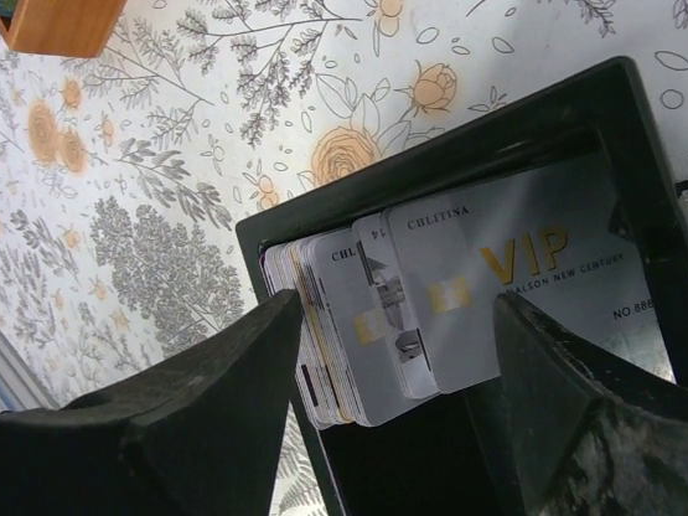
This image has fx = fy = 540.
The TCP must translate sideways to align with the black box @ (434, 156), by 9 mm to the right.
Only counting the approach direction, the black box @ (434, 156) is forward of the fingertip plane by 21 mm.
